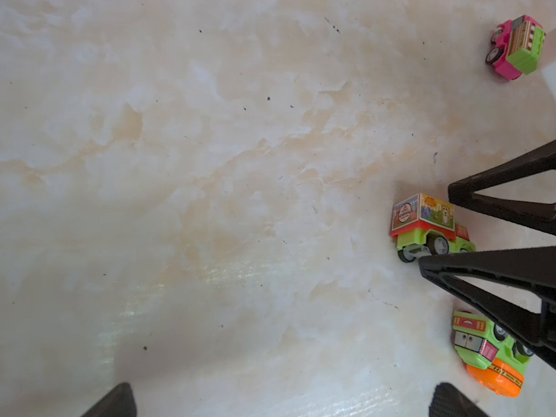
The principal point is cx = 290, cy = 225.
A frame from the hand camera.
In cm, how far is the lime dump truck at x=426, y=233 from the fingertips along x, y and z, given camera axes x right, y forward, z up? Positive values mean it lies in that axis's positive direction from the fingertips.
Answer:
(8.9, 9.6, 4.4)
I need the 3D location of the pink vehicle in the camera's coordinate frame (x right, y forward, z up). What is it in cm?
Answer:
(19.0, 24.9, 14.0)
